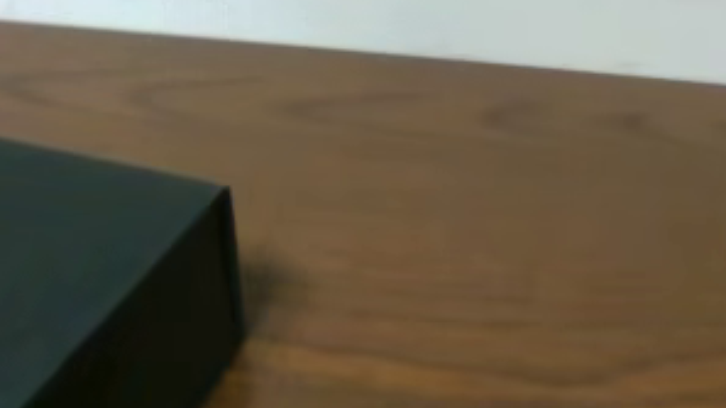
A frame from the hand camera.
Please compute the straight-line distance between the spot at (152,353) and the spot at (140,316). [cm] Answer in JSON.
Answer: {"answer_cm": 1.9}
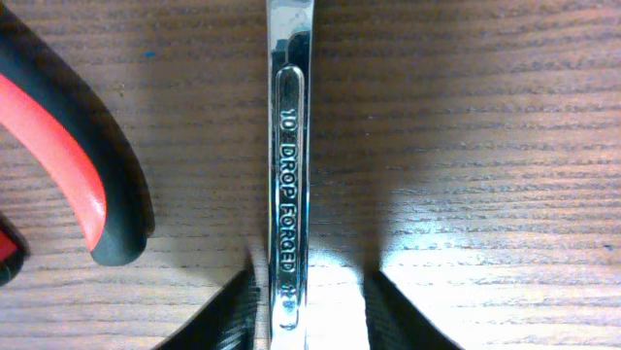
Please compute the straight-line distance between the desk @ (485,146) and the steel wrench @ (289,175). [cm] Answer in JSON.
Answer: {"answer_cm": 5.0}
